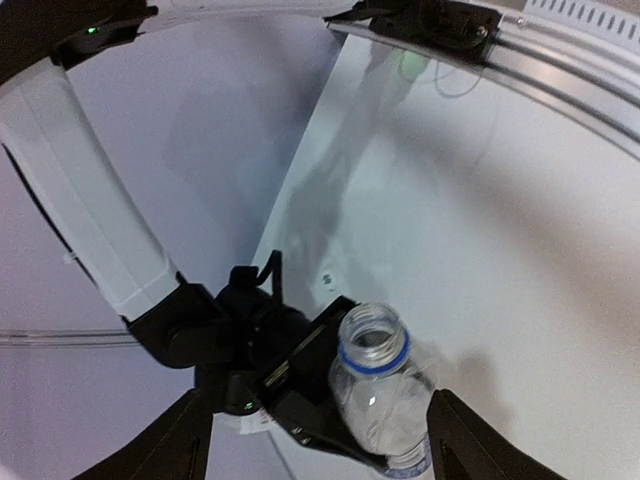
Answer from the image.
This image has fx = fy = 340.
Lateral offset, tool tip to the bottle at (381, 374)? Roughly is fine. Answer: Right by 0.03 m
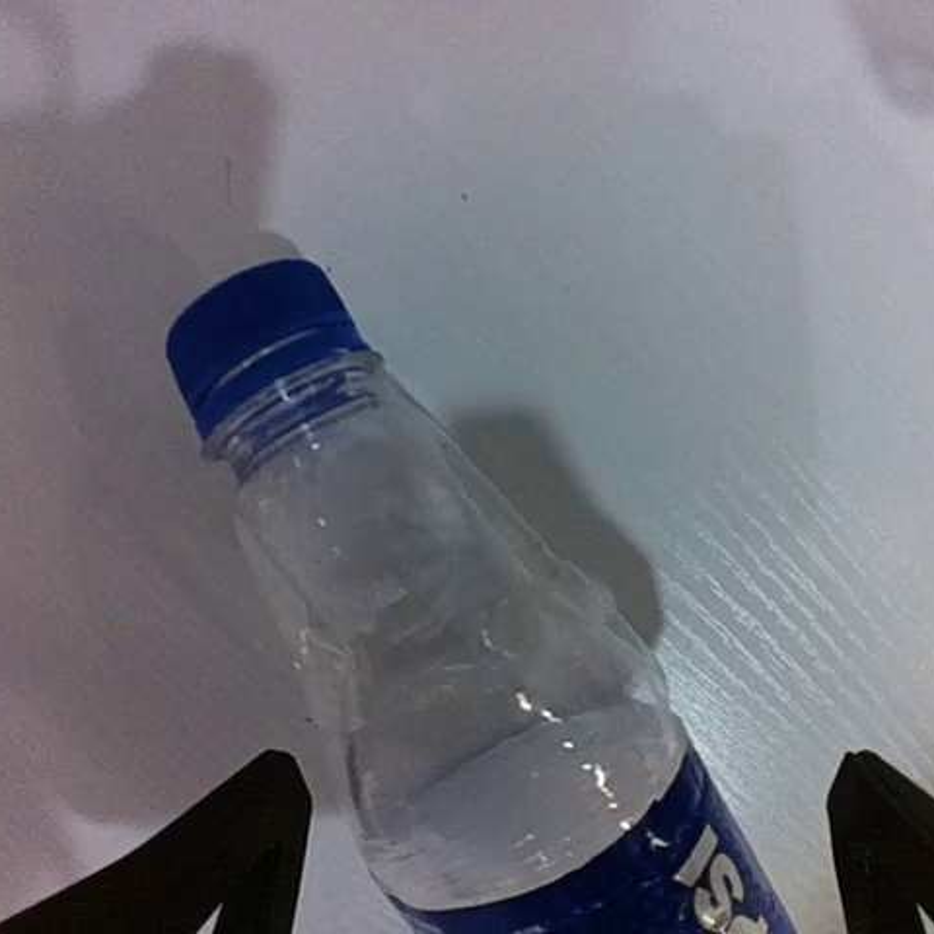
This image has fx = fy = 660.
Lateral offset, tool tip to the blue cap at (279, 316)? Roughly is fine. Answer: Left by 0.04 m
